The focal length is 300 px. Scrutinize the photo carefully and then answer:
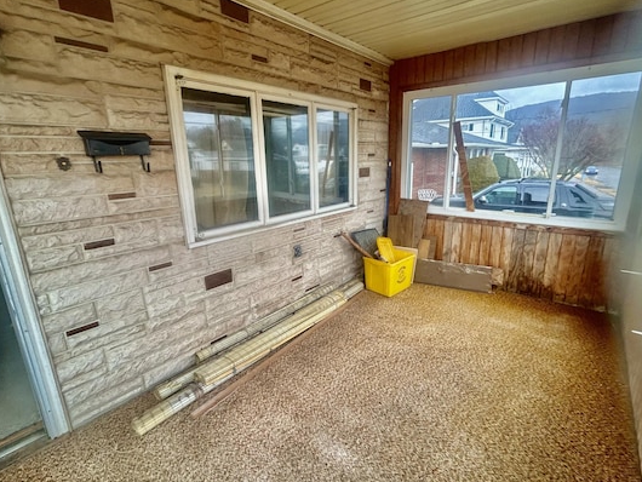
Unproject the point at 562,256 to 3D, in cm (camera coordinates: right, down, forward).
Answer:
(244, 15, 297)

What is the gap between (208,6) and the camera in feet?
6.43

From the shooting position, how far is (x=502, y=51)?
291 centimetres

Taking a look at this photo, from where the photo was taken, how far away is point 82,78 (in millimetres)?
1564

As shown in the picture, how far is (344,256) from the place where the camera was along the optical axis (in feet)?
11.4

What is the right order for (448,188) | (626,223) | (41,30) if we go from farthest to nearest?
(448,188)
(626,223)
(41,30)

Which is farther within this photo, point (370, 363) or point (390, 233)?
point (390, 233)

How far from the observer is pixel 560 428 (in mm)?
1646

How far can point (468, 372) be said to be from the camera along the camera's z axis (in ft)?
6.90

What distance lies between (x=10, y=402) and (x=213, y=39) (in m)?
2.60

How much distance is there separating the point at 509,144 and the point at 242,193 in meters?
2.76

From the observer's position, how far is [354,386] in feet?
6.63

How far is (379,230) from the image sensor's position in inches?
158

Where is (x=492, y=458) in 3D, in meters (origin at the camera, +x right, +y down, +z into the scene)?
(0.86, 1.09, 1.51)

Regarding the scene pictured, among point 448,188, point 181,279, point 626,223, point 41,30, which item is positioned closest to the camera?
point 41,30

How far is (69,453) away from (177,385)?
0.55 metres

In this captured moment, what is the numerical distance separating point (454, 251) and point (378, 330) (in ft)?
5.21

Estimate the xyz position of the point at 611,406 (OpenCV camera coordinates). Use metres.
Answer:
(1.74, 0.99, 1.77)

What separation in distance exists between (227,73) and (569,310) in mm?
3681

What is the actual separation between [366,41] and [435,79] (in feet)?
3.04

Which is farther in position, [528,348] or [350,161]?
[350,161]

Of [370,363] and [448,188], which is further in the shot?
[448,188]

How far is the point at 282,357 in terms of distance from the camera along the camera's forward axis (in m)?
2.35
